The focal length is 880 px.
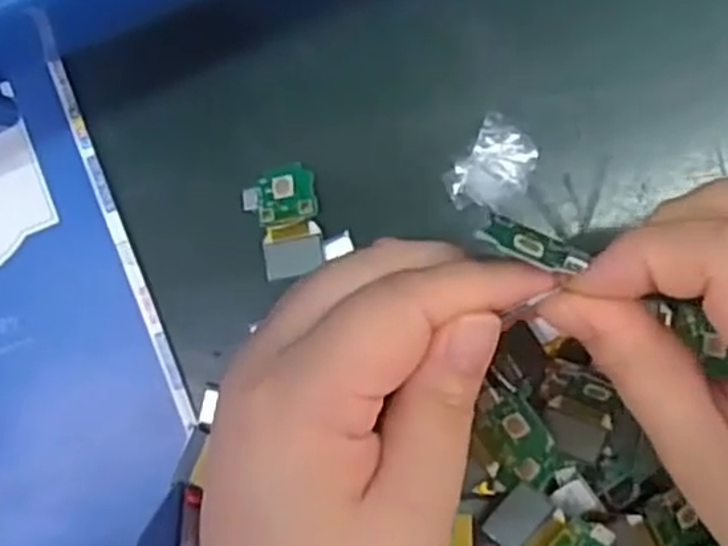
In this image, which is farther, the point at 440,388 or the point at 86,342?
the point at 86,342

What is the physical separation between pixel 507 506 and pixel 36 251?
0.187 meters

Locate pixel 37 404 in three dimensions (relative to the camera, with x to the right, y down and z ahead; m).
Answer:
(-0.119, 0.048, 0.316)

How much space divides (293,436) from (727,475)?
10.3 cm

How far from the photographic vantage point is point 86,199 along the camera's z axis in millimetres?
311

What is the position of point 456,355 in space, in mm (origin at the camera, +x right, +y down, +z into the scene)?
(22, 20, 214)

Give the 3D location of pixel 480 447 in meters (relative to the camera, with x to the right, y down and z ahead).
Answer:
(0.038, 0.057, 0.288)

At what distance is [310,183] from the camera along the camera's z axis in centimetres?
30.5

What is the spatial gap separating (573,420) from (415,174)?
98 mm

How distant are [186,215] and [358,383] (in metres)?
0.130

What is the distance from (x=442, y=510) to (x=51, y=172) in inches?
7.37

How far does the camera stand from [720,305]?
19.4 cm

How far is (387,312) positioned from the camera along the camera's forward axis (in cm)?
20.9

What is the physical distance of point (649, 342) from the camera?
21.7 centimetres

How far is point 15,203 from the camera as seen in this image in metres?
0.315

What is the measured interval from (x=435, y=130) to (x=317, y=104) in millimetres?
42

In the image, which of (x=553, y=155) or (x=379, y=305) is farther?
(x=553, y=155)

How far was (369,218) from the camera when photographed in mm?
307

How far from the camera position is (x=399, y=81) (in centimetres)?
30.5

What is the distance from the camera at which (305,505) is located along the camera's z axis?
8.02 inches

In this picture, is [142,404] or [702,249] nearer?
[702,249]
